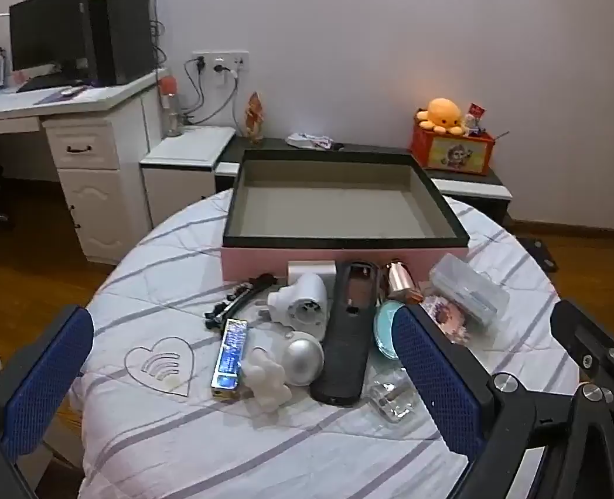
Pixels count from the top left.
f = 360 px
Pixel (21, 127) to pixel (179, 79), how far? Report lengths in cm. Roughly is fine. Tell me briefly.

~73 cm

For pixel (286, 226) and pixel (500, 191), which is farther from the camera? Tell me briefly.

Farther: pixel (500, 191)

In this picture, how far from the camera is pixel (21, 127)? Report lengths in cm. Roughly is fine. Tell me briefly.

About 98 cm from the camera.

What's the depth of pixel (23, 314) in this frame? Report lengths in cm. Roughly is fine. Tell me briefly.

Somewhere near 109 cm.

